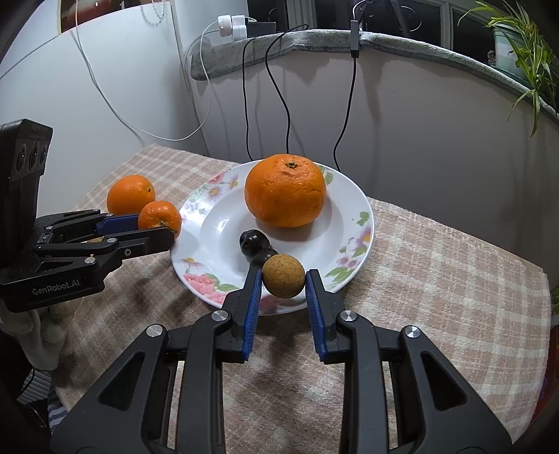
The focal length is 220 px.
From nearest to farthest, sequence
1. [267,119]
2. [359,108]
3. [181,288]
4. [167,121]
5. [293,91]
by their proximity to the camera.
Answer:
[181,288], [359,108], [293,91], [267,119], [167,121]

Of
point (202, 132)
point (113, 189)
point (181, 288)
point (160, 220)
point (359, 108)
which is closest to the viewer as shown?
point (160, 220)

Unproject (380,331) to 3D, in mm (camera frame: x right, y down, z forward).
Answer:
(40, 44, 71)

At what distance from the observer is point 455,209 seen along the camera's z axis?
0.318 metres

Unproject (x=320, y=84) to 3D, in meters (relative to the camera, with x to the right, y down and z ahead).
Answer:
(0.070, -0.242, 0.323)

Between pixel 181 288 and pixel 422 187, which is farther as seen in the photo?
pixel 422 187

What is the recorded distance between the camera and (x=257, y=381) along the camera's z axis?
11.5 cm

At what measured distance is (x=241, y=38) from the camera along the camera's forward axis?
1.064ft

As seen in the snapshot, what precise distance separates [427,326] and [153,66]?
67.7cm

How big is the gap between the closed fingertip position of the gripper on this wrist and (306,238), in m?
0.071

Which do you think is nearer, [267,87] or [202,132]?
[267,87]

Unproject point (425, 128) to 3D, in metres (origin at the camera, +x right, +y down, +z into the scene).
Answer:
(0.238, -0.152, 0.271)

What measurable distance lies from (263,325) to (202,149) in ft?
1.978

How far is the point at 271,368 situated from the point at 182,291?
0.102 metres

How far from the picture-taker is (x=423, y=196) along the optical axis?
35.1cm

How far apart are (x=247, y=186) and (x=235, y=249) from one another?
0.058 m

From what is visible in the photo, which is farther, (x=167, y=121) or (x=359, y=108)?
(x=167, y=121)

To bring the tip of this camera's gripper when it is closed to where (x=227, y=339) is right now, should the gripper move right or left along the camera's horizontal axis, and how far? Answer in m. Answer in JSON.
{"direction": "left", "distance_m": 0.021}

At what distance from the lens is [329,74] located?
0.301 meters

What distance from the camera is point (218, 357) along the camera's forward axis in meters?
0.061

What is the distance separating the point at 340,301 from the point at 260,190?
11.2cm

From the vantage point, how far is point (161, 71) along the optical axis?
15.13 inches

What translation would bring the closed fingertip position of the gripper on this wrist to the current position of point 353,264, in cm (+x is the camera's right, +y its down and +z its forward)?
(4.8, -0.7, 1.0)

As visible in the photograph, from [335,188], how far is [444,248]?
13.2cm

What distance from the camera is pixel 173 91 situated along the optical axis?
17.60 inches

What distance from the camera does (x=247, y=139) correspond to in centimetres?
51.0

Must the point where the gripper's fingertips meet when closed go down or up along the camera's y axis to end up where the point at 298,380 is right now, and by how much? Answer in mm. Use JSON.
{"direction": "down", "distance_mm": 70}
